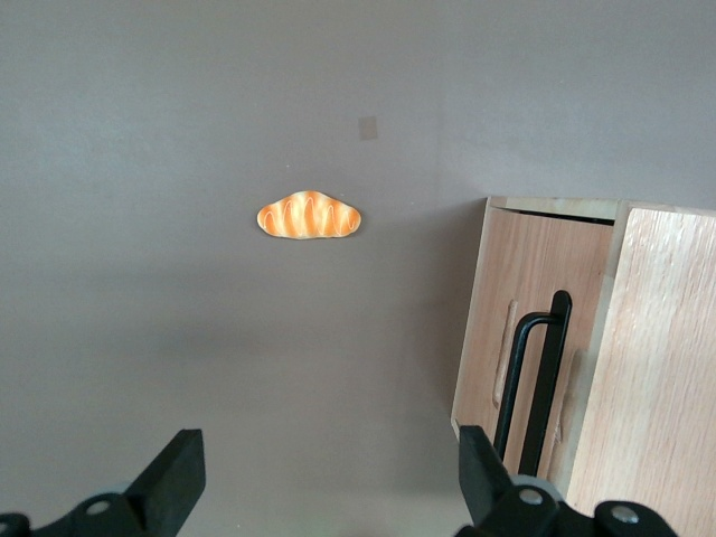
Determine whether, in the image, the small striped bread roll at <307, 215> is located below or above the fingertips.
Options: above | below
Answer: above
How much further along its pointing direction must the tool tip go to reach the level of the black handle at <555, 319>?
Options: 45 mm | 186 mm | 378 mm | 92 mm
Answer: 186 mm
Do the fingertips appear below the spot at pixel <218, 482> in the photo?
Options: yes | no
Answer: no
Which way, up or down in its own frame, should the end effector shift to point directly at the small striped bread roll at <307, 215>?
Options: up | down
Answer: up
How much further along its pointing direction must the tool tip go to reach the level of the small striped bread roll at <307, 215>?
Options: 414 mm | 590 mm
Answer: 414 mm
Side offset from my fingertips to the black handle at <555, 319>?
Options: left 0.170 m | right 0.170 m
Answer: right 0.170 m
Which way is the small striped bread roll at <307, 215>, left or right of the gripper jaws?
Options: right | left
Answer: left
